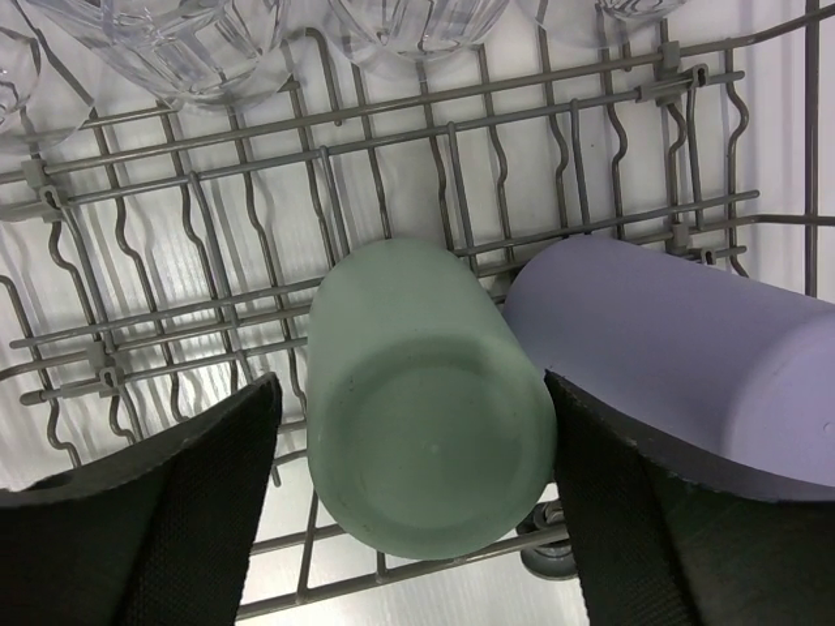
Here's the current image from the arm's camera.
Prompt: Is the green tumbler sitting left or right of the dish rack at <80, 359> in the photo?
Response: right

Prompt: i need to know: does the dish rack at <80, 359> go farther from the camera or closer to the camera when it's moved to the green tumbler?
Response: closer

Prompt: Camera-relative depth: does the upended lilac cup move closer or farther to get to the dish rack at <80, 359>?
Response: farther

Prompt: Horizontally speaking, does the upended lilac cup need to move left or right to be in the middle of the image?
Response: left

